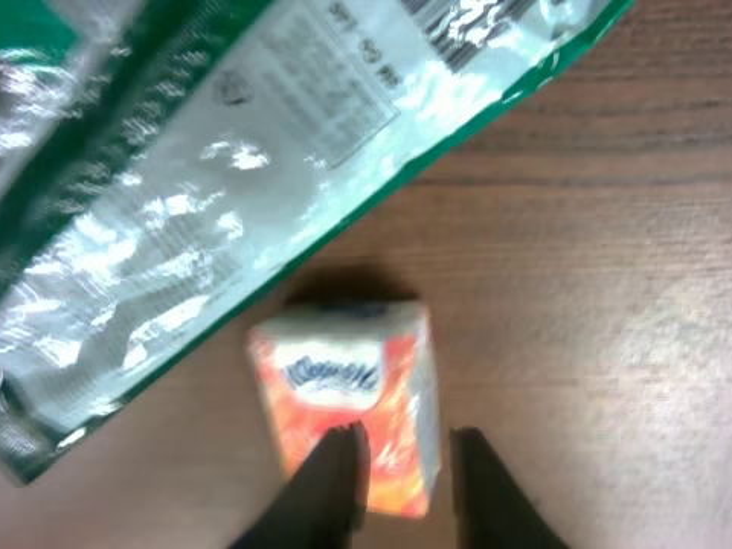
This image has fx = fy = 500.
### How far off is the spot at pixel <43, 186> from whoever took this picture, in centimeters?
14.8 cm

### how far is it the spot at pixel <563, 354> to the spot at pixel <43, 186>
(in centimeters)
17.1 cm

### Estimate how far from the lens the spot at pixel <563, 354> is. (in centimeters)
16.6 cm

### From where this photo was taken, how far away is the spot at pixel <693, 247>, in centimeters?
14.3 cm

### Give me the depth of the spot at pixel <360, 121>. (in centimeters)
12.4 cm

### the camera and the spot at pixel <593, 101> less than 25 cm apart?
yes

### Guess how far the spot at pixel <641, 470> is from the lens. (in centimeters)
18.5 cm

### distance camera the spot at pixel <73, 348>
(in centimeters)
18.2 cm

